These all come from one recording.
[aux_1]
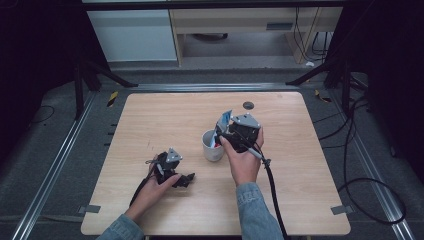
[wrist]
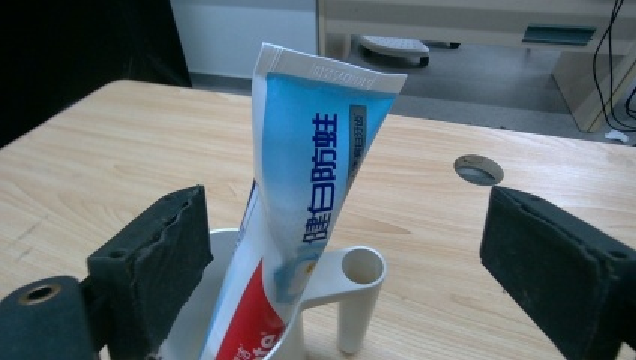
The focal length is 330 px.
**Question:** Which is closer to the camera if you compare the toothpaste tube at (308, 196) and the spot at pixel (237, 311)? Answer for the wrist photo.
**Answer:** the toothpaste tube at (308, 196)

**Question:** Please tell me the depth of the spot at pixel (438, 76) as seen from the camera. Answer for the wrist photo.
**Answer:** 177.6 cm

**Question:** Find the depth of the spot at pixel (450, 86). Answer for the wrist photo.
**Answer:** 169.9 cm

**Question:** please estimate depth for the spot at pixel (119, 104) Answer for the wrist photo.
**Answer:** 46.6 cm

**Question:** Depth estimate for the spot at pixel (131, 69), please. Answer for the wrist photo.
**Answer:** 138.5 cm

